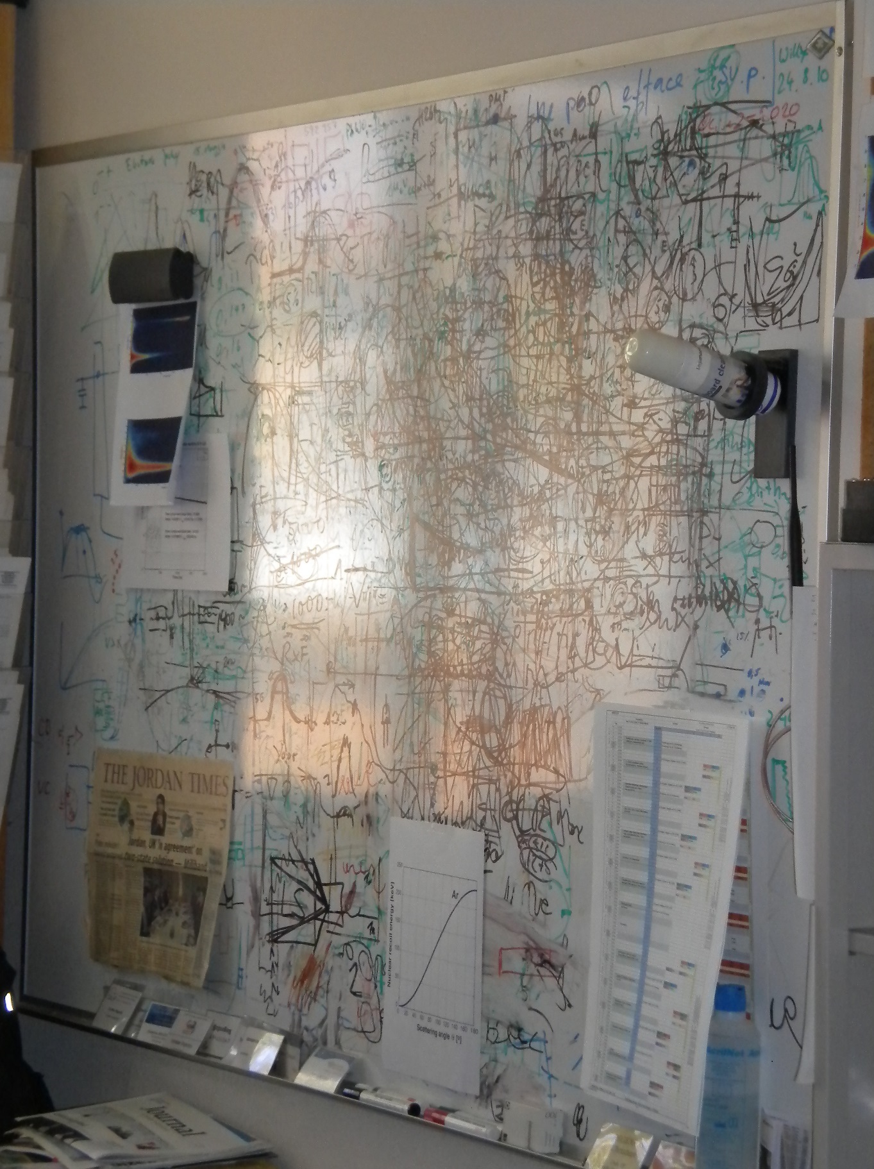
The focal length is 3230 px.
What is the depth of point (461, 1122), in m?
3.72
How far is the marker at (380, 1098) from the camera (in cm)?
386.8
